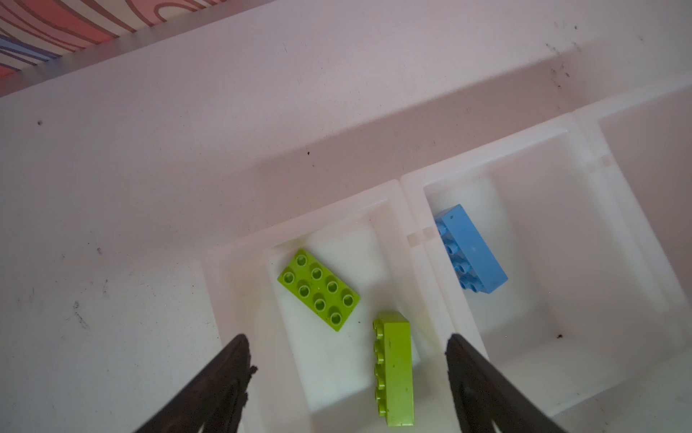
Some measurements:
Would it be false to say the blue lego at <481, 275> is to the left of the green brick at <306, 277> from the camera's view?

Yes

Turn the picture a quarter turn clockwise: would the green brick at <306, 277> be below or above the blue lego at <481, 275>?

Above

